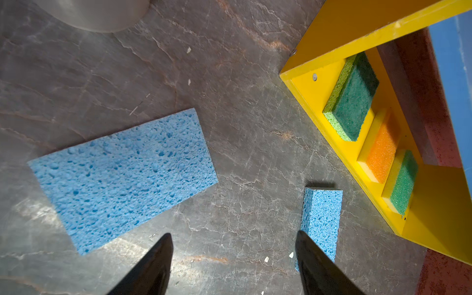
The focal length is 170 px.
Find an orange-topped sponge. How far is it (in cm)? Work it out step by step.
Location: (376, 157)
Edges: (368, 177), (392, 115)
Size in pixels = sqrt((392 - 368)^2 + (177 - 115)^2) = 66 px
Real size ≈ 11.7 cm
Depth = focal length * real size / size in pixels = 170 * 11.7 / 66 = 30.1 cm
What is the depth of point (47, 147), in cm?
12.4
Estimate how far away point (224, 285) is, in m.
0.200
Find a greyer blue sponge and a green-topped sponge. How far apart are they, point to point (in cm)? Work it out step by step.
Greyer blue sponge: at (110, 181), depth ≈ 13.2 cm
Green-topped sponge: at (348, 105), depth ≈ 24.3 cm
Gap in the image plane ≈ 27.8 cm
Depth gap = 24.3 - 13.2 = 11.1 cm
Total distance = sqrt(gap in the image plane^2 + depth gap^2) = sqrt(27.8^2 + 11.1^2) = 29.9 cm
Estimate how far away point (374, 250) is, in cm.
37.5
